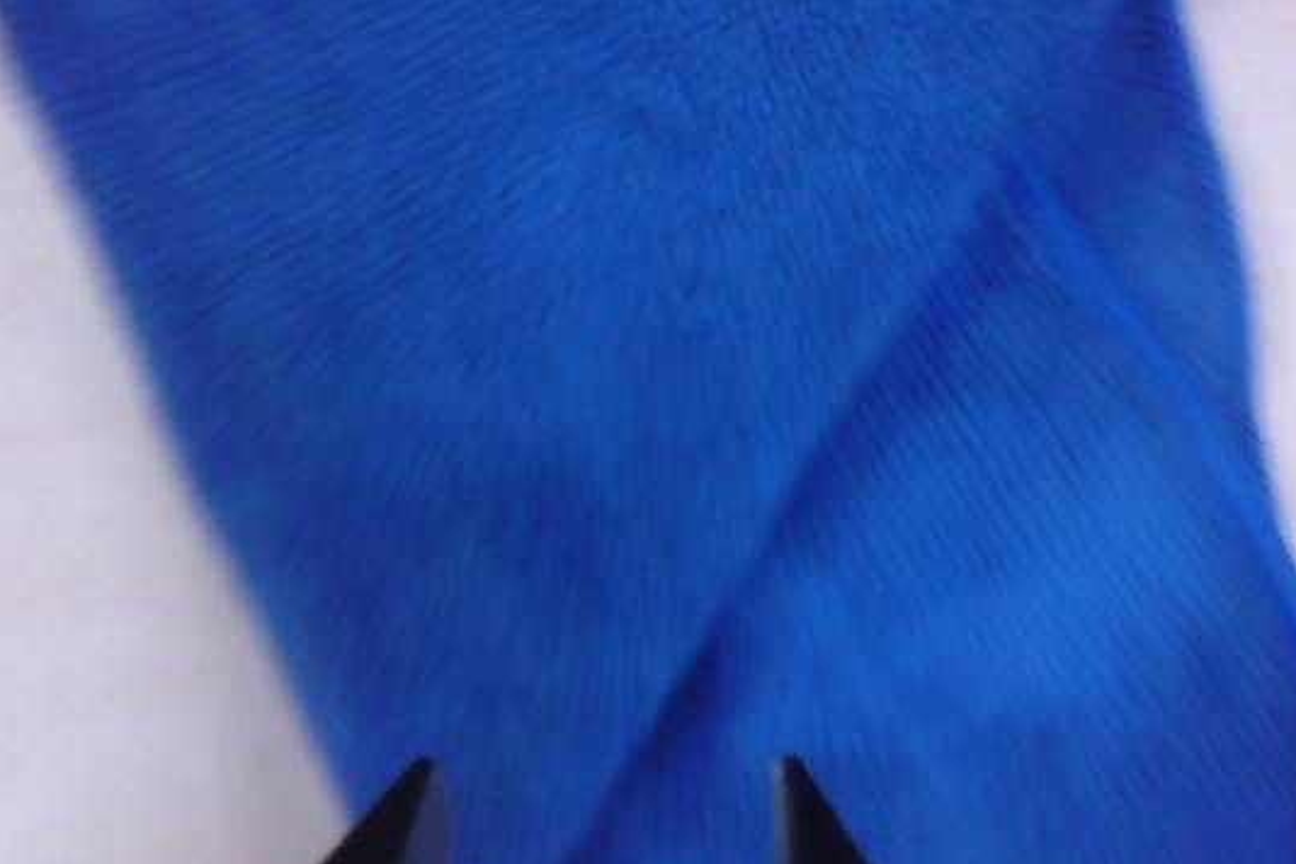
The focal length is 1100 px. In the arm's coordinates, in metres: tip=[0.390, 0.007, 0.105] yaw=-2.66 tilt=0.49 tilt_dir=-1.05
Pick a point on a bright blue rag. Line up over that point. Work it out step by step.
Bright blue rag: at (656, 200)
Where the gripper would land: (656, 596)
Offset right in the image ~ -0.001 m
Offset up in the image ~ 0.052 m
Image right, in the arm's axes = (cos(yaw), sin(yaw)) = (cos(-2.66), sin(-2.66)) = (-0.886, -0.463)
Image up, in the arm's axes = (-sin(yaw), cos(yaw)) = (0.463, -0.886)
Move = offset right * image right + offset up * image up = -0.001 * (-0.886, -0.463) + 0.052 * (0.463, -0.886) = (0.025, -0.046) m
Goal = tip + move = (0.390, 0.007) + (0.025, -0.046) = (0.415, -0.039) m
Distance to move = sqrt(0.025**2 + (-0.046)**2) = 0.052 m
Lined up before moving (within 0.02 m)? 0.052 >= 0.02, so no
